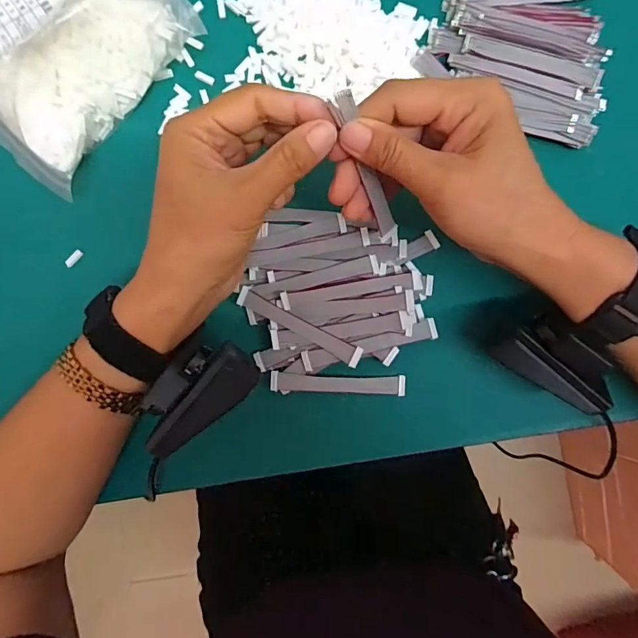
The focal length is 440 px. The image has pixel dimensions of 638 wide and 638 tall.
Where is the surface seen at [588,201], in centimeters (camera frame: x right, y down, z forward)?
(31.1, -13.5, 50.3)

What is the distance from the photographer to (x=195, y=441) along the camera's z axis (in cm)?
30.1

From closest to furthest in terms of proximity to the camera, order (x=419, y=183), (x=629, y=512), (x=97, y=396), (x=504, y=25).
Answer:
(x=419, y=183) < (x=97, y=396) < (x=504, y=25) < (x=629, y=512)

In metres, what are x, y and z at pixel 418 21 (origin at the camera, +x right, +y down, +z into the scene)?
(0.067, -0.201, 0.294)

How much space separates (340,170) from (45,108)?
20.1 cm

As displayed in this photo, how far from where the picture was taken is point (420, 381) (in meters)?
0.290

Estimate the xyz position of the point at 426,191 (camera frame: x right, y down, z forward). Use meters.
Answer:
(0.051, -0.061, 0.207)

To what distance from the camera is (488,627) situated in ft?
1.357

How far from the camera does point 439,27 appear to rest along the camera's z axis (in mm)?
287

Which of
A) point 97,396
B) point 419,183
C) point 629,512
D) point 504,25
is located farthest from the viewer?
point 629,512

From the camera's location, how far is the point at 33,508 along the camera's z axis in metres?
0.250

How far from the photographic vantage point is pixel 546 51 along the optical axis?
10.93 inches

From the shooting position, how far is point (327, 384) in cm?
29.4

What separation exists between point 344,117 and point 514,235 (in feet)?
0.325

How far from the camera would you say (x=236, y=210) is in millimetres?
207

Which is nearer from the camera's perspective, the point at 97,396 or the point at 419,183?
the point at 419,183

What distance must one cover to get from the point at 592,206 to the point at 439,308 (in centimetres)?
34.0

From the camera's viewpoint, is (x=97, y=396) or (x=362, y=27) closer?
(x=97, y=396)

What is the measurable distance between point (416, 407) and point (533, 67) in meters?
0.234

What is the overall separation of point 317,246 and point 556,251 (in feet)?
0.464

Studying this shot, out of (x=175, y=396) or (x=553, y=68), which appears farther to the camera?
(x=553, y=68)

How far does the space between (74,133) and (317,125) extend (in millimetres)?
177

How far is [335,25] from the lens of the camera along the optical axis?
286 millimetres
